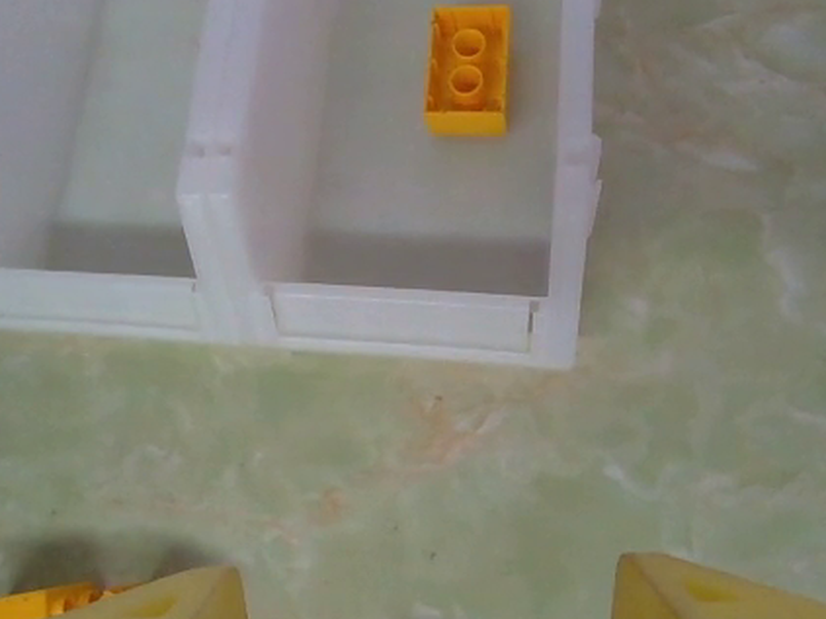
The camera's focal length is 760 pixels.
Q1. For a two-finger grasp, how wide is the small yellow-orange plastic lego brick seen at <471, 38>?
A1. 0.031m

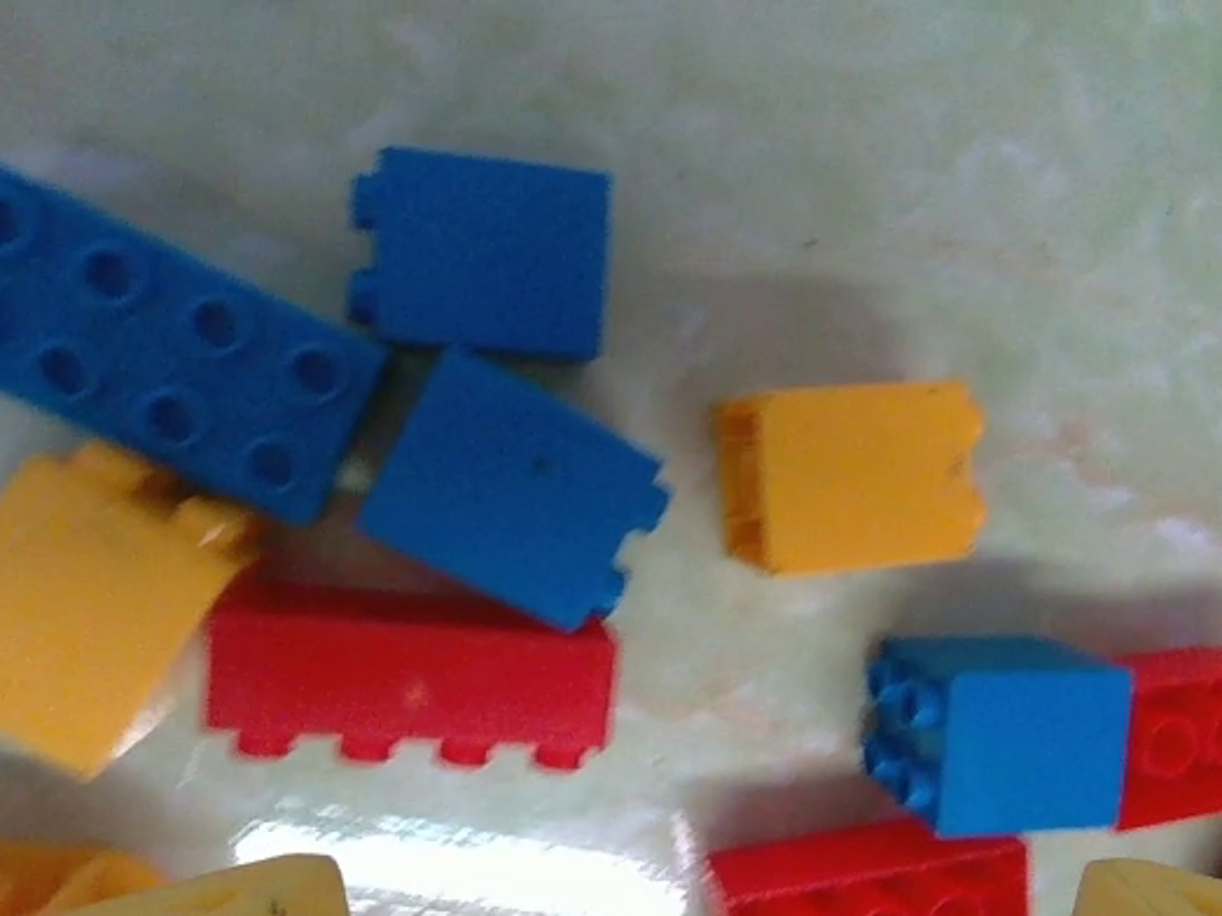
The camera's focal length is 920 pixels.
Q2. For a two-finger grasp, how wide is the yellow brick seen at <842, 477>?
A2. 0.031m

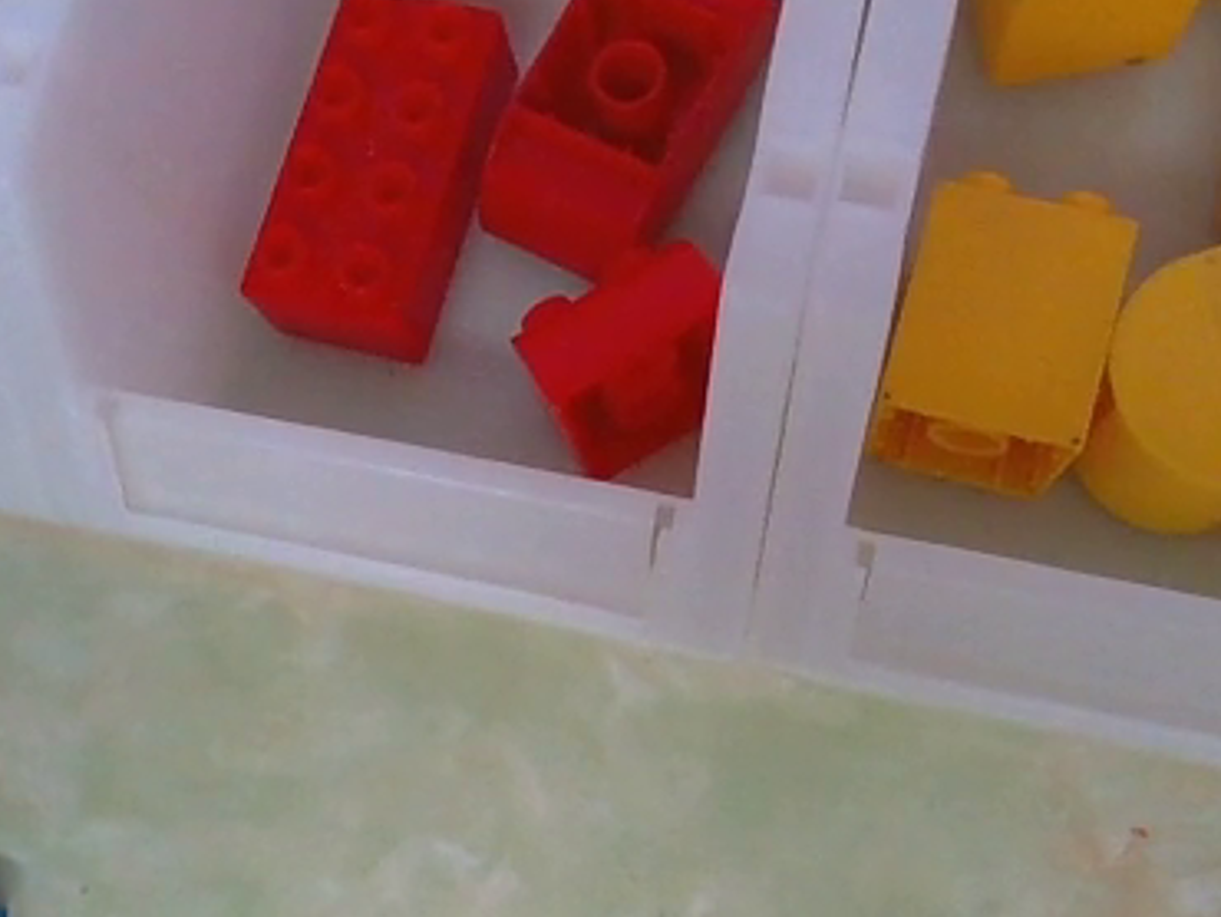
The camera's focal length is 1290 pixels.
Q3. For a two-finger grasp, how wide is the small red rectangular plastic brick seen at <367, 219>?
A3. 0.034m

